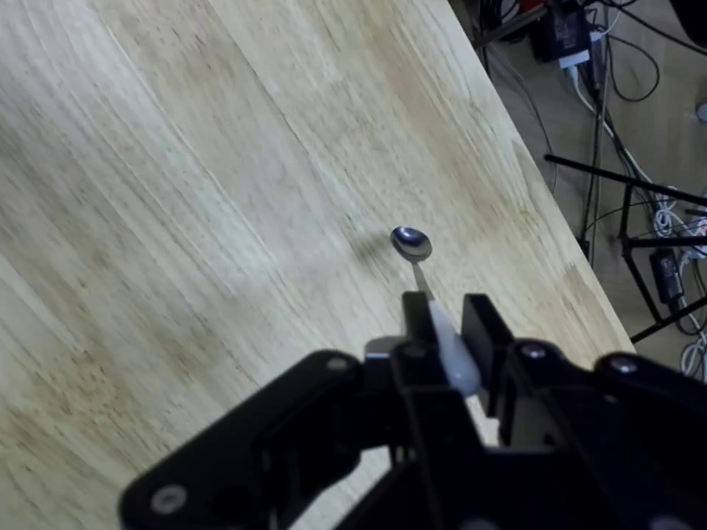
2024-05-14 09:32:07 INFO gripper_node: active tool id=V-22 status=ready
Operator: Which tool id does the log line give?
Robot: V-22
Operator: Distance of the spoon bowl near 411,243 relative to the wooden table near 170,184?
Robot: 5.4 inches
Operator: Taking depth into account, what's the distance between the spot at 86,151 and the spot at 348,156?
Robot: 5.4 inches
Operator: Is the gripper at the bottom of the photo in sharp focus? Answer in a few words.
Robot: No, it's rather blurry.
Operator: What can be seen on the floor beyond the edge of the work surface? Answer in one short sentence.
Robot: There are tangled cables and some black metal bars on the floor.
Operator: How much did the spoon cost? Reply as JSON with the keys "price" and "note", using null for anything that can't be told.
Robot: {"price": null, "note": "The photo doesn't show what the spoon cost."}
